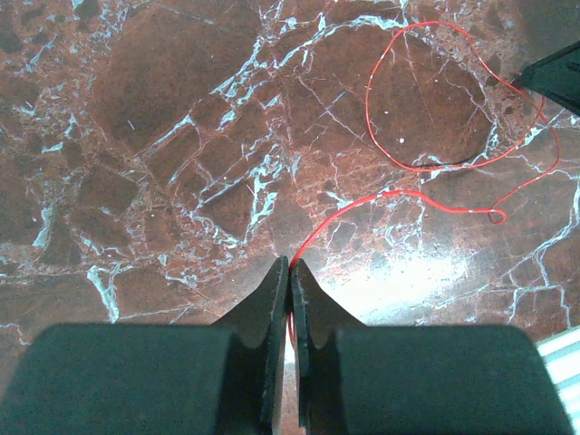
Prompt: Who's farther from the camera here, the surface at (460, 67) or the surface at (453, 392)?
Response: surface at (460, 67)

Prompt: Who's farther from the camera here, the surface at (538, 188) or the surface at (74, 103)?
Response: surface at (538, 188)

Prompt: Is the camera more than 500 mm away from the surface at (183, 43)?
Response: No.

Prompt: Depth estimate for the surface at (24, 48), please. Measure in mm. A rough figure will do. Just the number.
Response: 233

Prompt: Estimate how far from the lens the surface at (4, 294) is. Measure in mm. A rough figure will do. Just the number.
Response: 243

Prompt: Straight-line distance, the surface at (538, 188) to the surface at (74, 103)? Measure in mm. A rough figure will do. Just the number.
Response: 367

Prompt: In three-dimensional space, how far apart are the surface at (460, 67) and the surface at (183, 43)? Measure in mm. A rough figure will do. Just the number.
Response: 213

